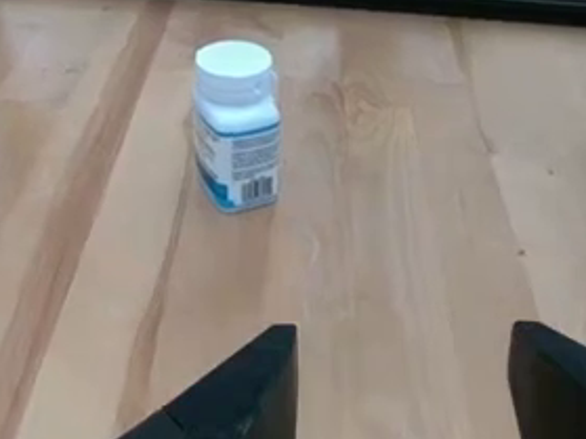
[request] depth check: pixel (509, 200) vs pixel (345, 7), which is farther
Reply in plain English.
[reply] I think pixel (345, 7).
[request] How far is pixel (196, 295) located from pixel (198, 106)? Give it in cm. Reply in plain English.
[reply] I'd say 10.2 cm.
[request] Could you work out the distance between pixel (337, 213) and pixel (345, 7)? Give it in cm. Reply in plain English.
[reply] Close to 27.6 cm.
